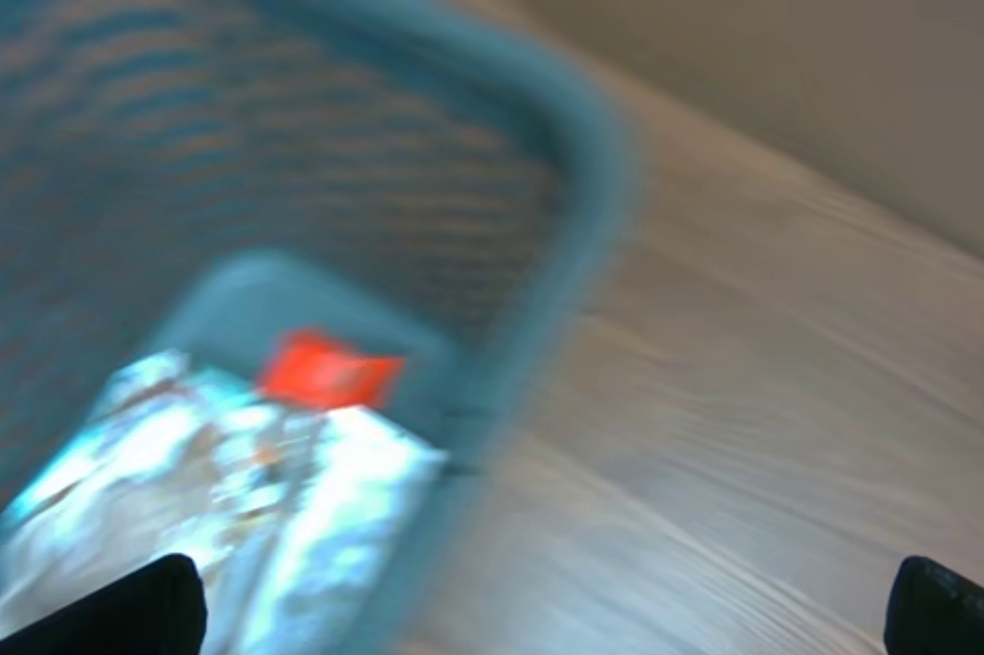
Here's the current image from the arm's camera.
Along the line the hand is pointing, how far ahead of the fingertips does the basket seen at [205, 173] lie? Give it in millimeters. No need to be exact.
Around 364 millimetres.
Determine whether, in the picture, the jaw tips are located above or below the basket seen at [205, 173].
Below.
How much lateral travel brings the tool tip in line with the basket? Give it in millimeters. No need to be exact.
Left 217 millimetres.
